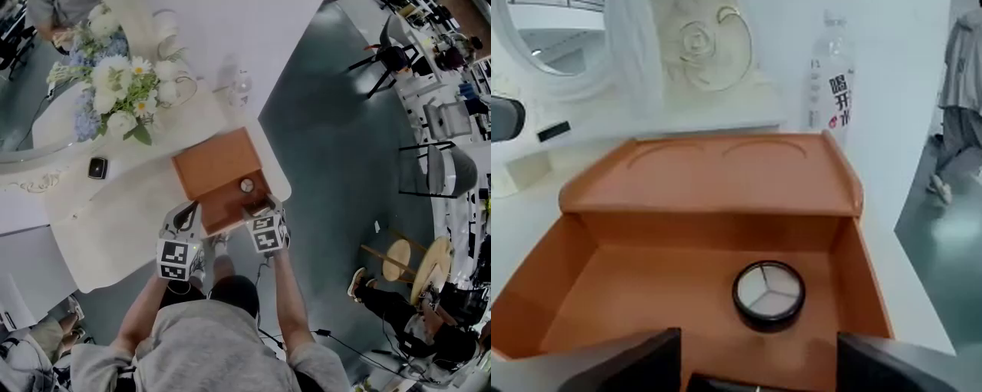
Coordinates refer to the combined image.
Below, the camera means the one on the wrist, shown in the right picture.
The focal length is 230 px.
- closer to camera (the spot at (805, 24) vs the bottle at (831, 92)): The bottle at (831, 92).
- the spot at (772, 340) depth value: 0.128 m.
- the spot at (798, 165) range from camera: 0.192 m.
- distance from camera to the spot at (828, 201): 0.144 m.
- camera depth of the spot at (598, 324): 0.146 m.
